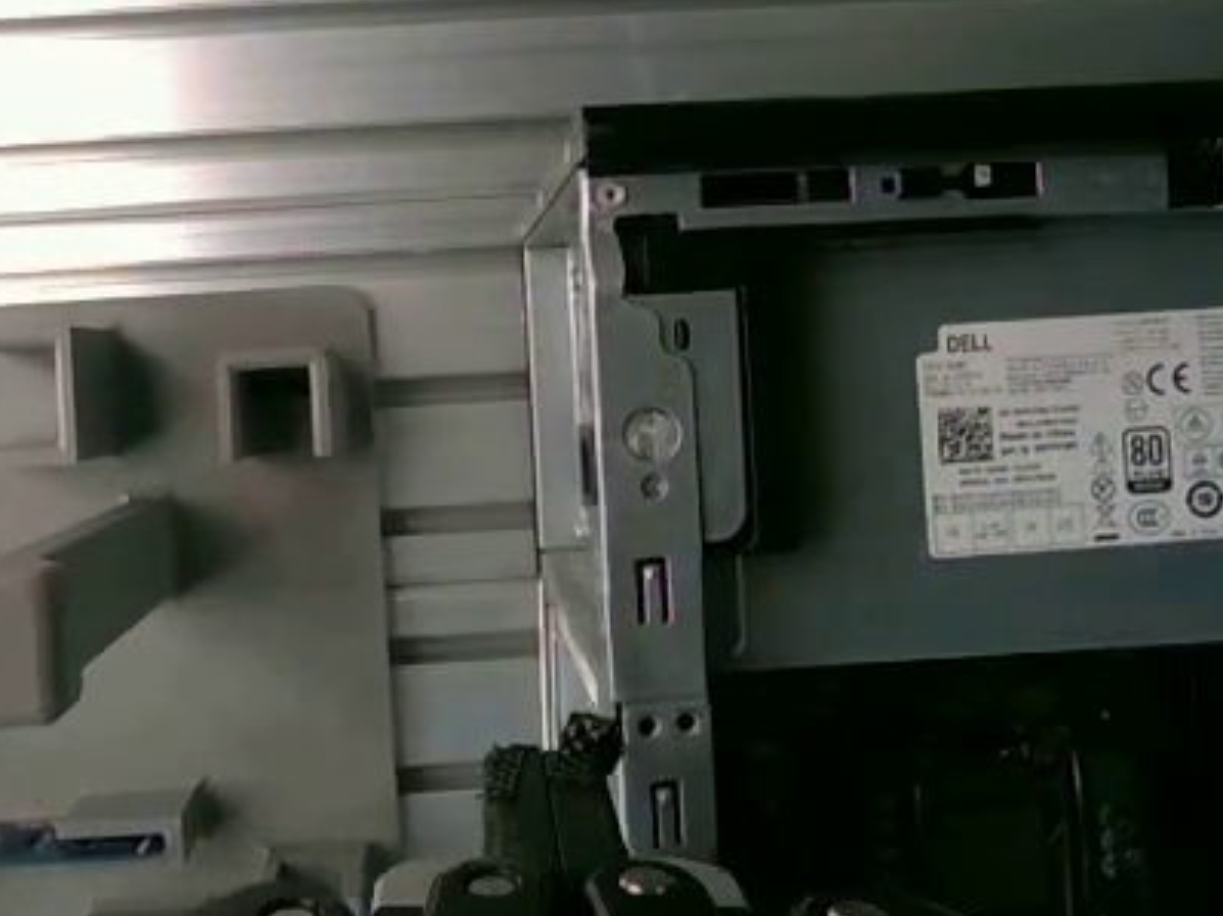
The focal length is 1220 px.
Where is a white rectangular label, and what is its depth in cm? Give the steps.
Position in the image: (1095, 430)
Edge pixels: (1118, 317), (1134, 543)
Size in the image = sqrt((1134 - 1118)**2 + (543 - 317)**2) = 227 px
Real size ~ 4.2 cm
Distance = focal length * real size / size in the image = 1220 * 4.2 / 227 = 22.6 cm
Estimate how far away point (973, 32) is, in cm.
38.3
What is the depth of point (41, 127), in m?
0.378
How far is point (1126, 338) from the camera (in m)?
0.223
